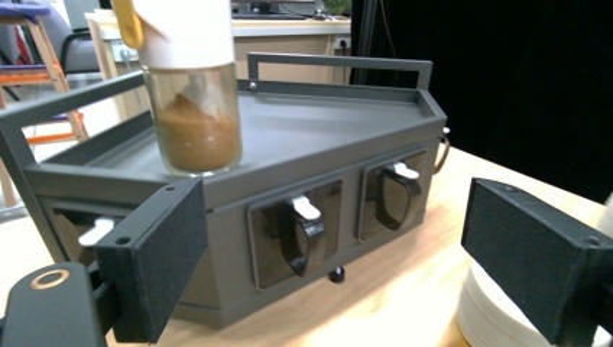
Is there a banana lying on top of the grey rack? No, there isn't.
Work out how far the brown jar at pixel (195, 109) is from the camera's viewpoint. 18.1 centimeters
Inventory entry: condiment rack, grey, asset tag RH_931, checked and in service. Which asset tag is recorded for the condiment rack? The recorded asset tag is RH_931.
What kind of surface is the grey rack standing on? It is standing on a light wood-coloured tabletop.
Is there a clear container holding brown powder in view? Yes, a clear container with brown powder in it is in view.
